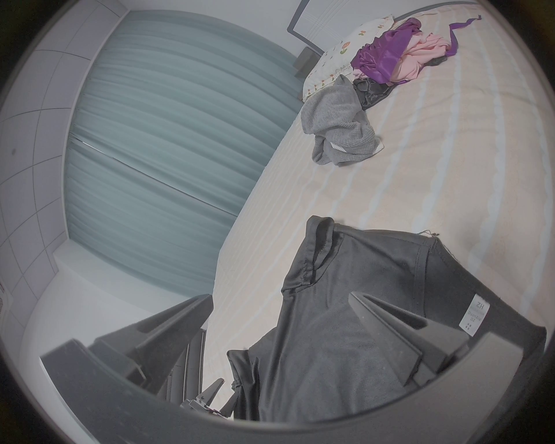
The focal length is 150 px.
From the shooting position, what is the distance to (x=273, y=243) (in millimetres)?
448

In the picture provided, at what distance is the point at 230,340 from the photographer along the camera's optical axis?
0.416m

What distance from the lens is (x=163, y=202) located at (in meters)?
1.328

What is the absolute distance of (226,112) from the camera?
1.098 m

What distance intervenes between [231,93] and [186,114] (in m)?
0.440

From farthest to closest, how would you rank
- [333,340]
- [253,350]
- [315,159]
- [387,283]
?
1. [315,159]
2. [253,350]
3. [333,340]
4. [387,283]

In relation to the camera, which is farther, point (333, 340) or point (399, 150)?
point (399, 150)

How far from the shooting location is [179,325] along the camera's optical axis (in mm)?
55

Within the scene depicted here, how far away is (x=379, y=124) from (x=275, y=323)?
0.471 m

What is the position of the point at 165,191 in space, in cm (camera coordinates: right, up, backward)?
(-113.3, 31.2, -128.5)

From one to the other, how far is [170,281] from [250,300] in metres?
2.123

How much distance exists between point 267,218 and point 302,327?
16.25 inches

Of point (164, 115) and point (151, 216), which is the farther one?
point (151, 216)

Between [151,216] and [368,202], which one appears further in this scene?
[151,216]

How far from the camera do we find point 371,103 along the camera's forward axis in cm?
27.0

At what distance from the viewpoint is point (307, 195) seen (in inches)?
15.10

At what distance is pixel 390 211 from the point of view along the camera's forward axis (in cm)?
17.4

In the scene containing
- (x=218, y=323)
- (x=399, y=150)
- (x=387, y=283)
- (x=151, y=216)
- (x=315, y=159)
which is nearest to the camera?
(x=387, y=283)

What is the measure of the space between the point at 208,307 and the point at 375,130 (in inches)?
15.22

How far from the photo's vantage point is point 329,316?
18.7cm

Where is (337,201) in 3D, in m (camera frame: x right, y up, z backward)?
(0.116, 0.040, -0.276)

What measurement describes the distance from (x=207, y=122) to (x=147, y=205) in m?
1.066

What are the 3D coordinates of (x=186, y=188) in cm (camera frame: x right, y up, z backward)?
(-89.9, 33.8, -132.1)
